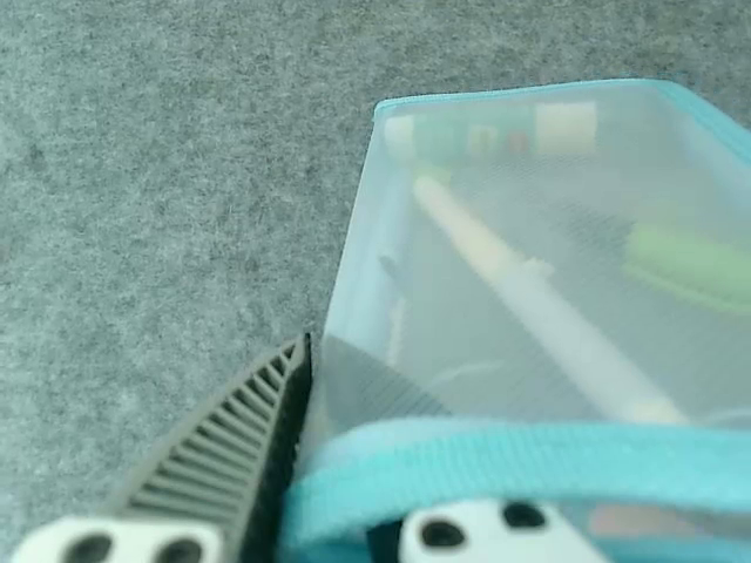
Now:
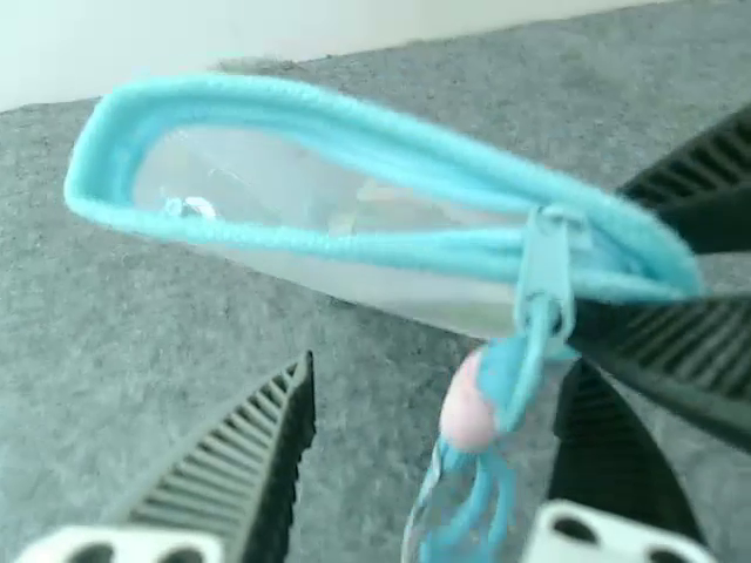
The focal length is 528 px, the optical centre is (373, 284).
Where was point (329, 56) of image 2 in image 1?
out of view
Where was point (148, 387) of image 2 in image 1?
[209, 253]
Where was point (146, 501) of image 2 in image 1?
on the gripper
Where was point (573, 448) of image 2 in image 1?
on the gripper
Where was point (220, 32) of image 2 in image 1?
out of view
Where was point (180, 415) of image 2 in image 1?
[242, 292]
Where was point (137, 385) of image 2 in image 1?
[198, 248]
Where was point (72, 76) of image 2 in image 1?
out of view
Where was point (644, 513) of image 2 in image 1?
on the gripper
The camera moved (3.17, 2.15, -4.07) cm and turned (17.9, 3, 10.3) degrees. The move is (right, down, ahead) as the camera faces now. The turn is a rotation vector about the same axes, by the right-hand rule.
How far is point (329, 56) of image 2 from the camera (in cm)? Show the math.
Match in image 1: out of view, so can't triangulate
Depth: about 42.2 cm
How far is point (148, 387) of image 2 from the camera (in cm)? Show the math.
Match in image 1: (209, 253)
Lens distortion: small
Without the rotation = (209, 253) rotated by (-17.9, -3, -10.3) degrees = (183, 456)
Disparity in y = 456 - 387 = 69 px
Pixels from centre = 456 - 284 = 172 px
Depth = (focal length * move down - pixels from centre * move ahead) / disparity = (528 * 2.15 - 172 * (-4.07)) / 69 = (1135.2 - (-700.04)) / 69 = 1835.24 / 69 = 26.6 cm
